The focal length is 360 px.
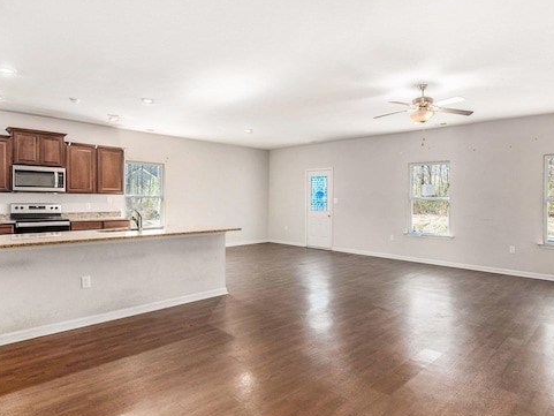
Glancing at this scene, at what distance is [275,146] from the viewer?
383 inches

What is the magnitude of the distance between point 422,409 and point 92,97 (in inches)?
213

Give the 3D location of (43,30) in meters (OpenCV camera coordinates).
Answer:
(-1.98, -1.51, 3.20)

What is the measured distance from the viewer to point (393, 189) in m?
7.46

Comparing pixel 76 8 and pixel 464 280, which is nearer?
pixel 76 8

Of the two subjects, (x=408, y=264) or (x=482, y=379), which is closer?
(x=482, y=379)

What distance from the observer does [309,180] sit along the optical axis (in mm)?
9266

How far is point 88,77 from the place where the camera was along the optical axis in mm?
4398

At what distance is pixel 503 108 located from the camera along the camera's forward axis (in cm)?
526

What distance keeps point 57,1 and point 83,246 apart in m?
2.15

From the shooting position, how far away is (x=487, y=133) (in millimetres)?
6121

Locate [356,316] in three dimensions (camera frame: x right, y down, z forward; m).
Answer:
(0.87, 1.18, 3.83)

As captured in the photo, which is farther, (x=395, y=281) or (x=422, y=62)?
(x=395, y=281)

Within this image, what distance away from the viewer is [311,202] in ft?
30.3

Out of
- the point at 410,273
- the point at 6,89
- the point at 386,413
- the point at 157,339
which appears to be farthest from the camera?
the point at 410,273

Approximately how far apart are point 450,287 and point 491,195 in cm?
213

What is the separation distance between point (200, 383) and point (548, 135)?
20.3 feet

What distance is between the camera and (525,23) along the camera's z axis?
2730mm

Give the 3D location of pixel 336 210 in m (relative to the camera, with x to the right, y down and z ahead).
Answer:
(1.47, 0.06, 8.60)

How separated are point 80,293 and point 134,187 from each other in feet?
14.4

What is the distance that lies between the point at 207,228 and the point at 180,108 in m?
2.26

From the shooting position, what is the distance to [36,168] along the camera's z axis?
6.08 m

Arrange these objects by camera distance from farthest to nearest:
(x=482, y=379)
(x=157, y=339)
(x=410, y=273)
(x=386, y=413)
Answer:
1. (x=410, y=273)
2. (x=157, y=339)
3. (x=482, y=379)
4. (x=386, y=413)
